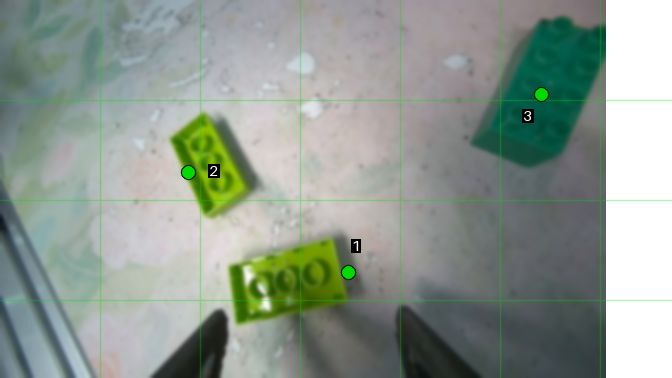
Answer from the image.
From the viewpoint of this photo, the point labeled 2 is 14.4 centimetres away.
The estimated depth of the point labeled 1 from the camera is 12.5 centimetres.
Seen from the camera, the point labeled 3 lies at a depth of 10.3 centimetres.
